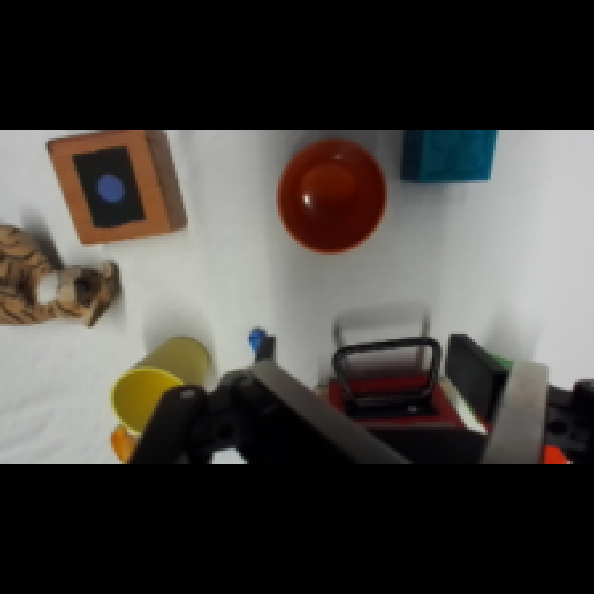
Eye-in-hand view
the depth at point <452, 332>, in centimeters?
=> 33.6 cm
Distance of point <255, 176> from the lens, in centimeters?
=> 29.4 cm
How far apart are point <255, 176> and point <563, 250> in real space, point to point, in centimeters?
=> 29.9 cm
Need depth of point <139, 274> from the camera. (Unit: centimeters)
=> 32.9 cm
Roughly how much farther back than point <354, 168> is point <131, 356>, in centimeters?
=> 8.6 cm
